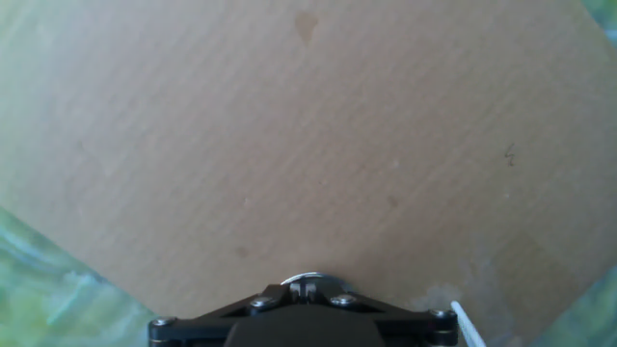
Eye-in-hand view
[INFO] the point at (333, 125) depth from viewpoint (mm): 249
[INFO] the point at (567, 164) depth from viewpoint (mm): 256
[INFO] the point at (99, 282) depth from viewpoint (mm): 266
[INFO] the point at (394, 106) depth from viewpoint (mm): 248
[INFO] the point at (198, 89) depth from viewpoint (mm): 244
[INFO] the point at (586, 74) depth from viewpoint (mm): 249
